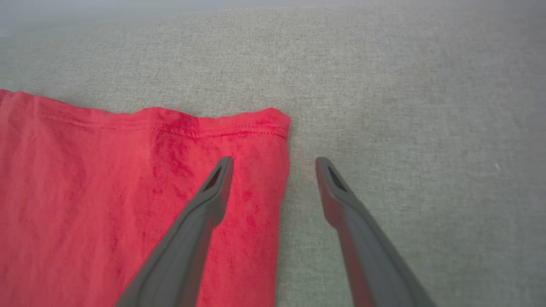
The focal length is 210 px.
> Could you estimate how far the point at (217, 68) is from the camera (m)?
0.182m
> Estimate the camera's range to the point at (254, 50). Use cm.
18.4cm
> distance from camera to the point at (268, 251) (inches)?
5.1in
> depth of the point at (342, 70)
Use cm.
16.5cm
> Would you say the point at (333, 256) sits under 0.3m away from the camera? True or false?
True
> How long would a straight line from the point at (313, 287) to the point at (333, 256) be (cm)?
2.1cm
